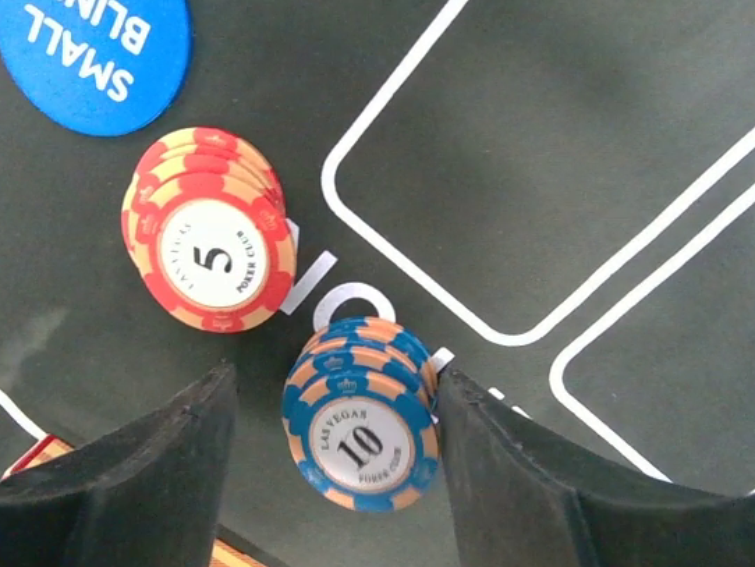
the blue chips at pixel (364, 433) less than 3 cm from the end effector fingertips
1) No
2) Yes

2

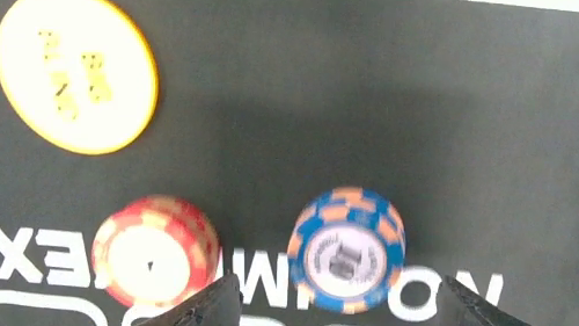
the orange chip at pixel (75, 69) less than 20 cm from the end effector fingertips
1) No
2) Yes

2

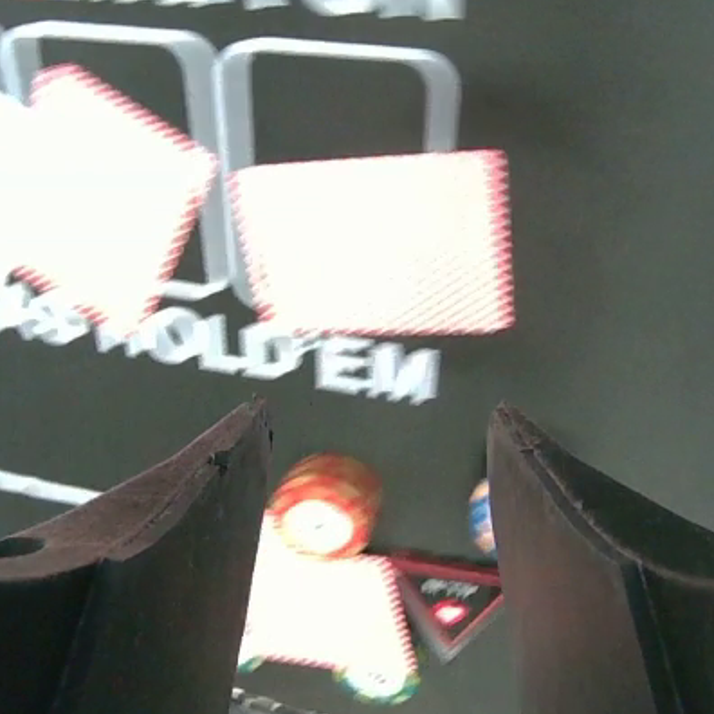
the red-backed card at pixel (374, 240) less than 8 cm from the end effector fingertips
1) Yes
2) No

2

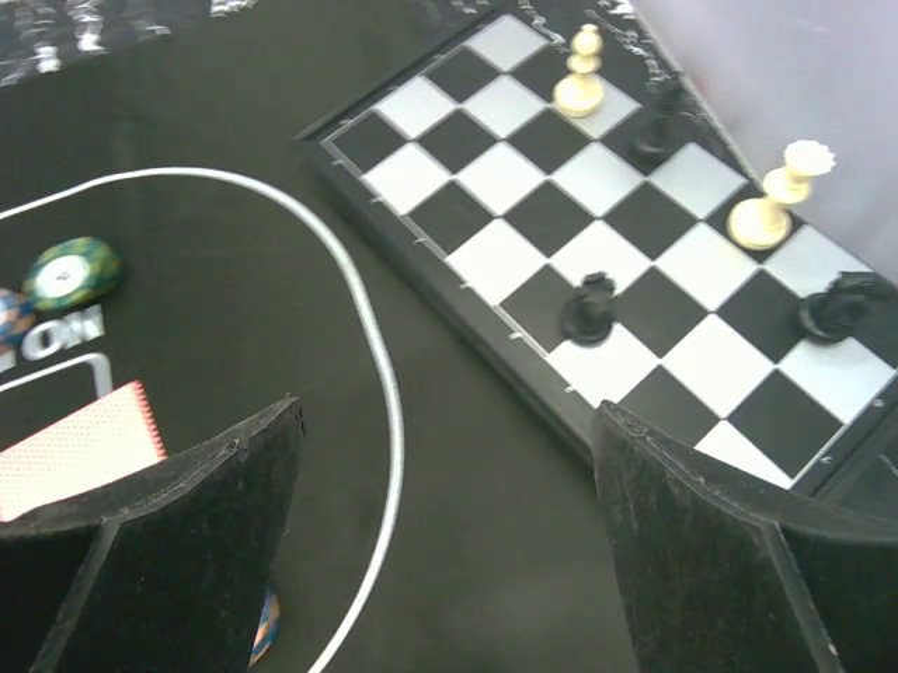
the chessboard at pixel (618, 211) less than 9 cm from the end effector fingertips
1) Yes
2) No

2

